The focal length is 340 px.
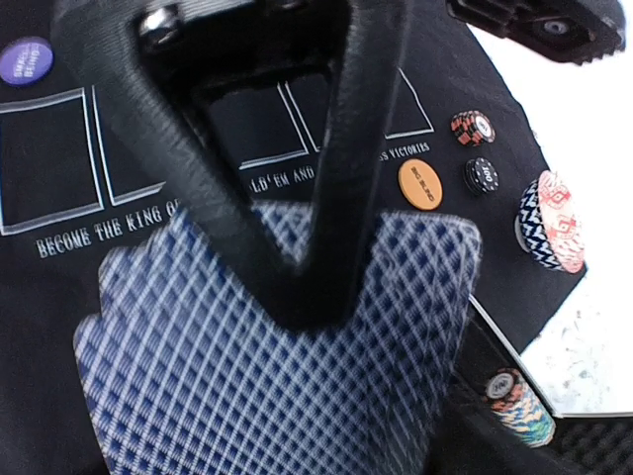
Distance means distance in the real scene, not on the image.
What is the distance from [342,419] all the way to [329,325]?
0.081 feet

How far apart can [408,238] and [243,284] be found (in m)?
0.033

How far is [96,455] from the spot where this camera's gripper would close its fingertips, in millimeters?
154

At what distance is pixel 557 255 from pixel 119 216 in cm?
37.5

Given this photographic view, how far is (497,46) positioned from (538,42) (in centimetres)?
54.4

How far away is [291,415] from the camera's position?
0.066 m

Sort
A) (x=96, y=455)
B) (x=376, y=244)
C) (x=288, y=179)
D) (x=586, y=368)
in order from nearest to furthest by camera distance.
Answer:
(x=376, y=244)
(x=96, y=455)
(x=288, y=179)
(x=586, y=368)

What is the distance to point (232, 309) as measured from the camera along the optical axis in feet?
0.206

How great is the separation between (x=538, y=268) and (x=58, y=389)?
1.530 feet

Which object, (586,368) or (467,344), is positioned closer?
(467,344)

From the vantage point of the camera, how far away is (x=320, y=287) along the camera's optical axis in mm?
63

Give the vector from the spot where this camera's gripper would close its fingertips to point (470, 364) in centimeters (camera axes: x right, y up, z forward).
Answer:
(12.9, -5.8, 16.2)

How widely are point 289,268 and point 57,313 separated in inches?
6.83

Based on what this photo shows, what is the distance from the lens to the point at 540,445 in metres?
0.233

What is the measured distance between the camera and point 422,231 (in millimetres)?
63

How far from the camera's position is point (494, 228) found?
0.325 m

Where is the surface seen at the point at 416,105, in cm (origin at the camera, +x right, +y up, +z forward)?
(10.4, 13.7, 32.6)

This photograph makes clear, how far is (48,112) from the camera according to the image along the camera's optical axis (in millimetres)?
174

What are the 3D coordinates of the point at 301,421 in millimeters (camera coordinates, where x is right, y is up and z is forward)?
(-4, -41, 67)

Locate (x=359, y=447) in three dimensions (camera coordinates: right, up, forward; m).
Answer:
(0.010, -0.052, 0.072)

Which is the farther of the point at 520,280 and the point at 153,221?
the point at 520,280

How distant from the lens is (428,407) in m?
0.069

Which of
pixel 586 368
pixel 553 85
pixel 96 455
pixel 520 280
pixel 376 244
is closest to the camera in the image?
pixel 376 244

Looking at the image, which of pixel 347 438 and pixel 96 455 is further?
pixel 96 455

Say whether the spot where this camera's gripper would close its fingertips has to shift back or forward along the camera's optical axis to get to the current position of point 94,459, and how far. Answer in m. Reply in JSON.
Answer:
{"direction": "forward", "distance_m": 0.041}

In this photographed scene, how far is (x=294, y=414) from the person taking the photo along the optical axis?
0.067 metres

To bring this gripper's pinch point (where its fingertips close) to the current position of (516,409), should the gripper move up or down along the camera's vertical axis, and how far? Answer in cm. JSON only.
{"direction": "down", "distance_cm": 9.5}
